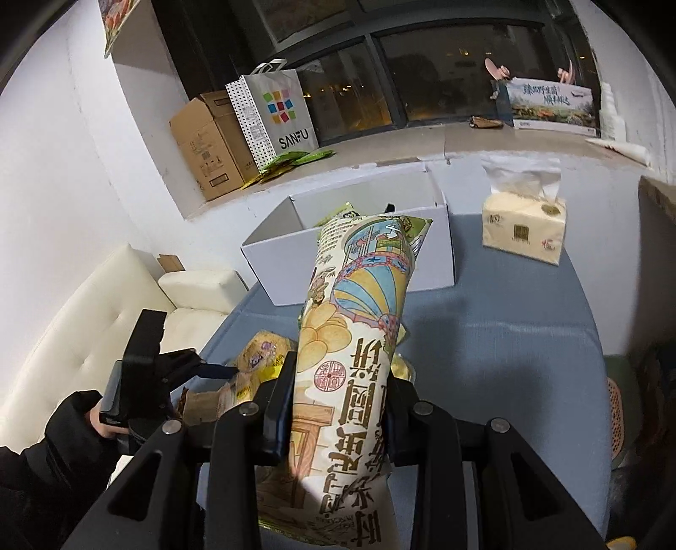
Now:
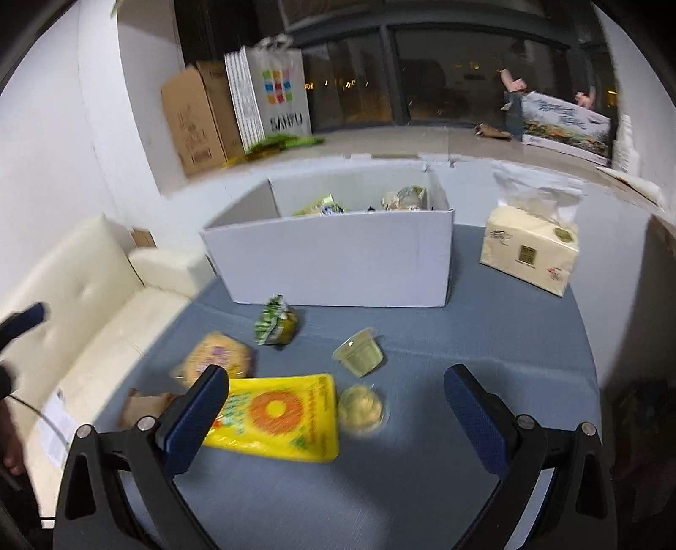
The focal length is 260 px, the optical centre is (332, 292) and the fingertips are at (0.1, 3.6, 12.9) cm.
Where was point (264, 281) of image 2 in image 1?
[299, 284]
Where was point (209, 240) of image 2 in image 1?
[247, 254]
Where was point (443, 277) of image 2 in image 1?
[449, 262]
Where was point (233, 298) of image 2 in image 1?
[273, 302]
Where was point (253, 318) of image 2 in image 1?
[293, 316]
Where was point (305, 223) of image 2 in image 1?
[330, 230]
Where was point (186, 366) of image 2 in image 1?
[239, 360]
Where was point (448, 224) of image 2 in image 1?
[445, 217]
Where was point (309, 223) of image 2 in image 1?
[334, 230]
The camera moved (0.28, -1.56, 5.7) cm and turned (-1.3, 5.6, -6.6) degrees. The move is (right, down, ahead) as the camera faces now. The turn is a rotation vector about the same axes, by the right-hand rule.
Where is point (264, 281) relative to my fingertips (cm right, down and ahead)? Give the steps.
Match in image 1: (299, 284)
Lens distortion: too large to triangulate
Depth by eye ≈ 31.2 cm
Right of the camera ≈ -8.4 cm
Down from the camera ≈ -1.4 cm
Offset = (right, down, depth) − fingertips = (-8.4, -1.4, 31.2) − (0.1, 3.6, 12.9) = (-8.5, -5.0, 18.3) cm
Between the fingers? no
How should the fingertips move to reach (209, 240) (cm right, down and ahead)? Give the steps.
Match in image 1: (247, 254)
Lens distortion: too large to triangulate
Depth by eye ≈ 28.8 cm
Right of the camera ≈ -15.0 cm
Down from the camera ≈ -6.3 cm
Offset = (right, down, depth) − fingertips = (-15.0, -6.3, 28.8) − (0.1, 3.6, 12.9) = (-15.1, -9.9, 15.9) cm
Between the fingers? no
